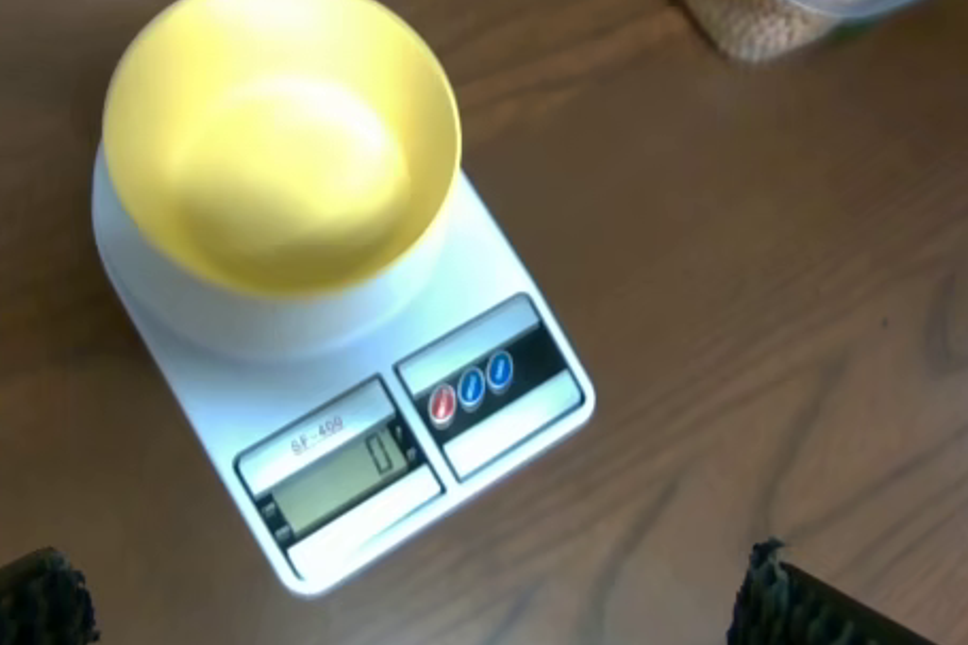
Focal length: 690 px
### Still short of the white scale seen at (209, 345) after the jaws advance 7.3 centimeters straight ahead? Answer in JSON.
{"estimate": true}

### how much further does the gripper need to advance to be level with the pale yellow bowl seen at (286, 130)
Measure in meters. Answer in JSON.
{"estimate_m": 0.22}

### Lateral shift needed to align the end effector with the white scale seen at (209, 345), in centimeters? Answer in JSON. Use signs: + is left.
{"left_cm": 8}

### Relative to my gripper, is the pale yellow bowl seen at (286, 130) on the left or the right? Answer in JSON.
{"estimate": "left"}

